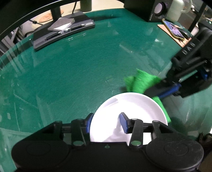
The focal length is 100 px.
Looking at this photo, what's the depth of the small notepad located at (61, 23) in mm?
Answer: 262
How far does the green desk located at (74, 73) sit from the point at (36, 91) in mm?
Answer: 102
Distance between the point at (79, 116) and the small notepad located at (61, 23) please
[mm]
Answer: 321
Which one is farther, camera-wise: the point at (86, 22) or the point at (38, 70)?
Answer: point at (86, 22)
